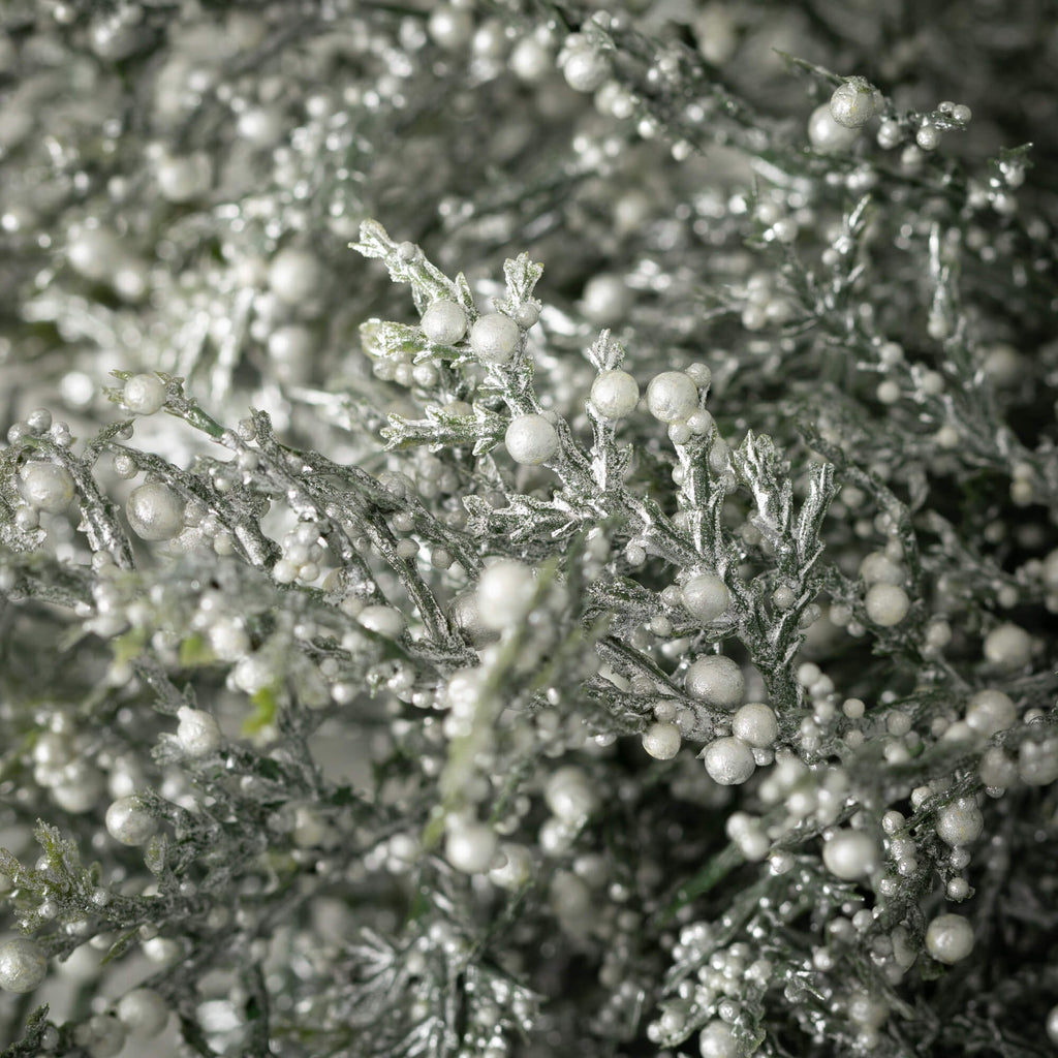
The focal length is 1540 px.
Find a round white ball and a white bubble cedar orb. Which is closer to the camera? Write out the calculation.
Round white ball: pixel (504, 593), depth ≈ 21.6 cm
White bubble cedar orb: pixel (715, 681), depth ≈ 24.3 cm
Comparison: 21.6 < 24.3
Closer: round white ball
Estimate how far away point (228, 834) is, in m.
0.26
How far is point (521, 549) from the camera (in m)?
0.25
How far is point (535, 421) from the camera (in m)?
0.23
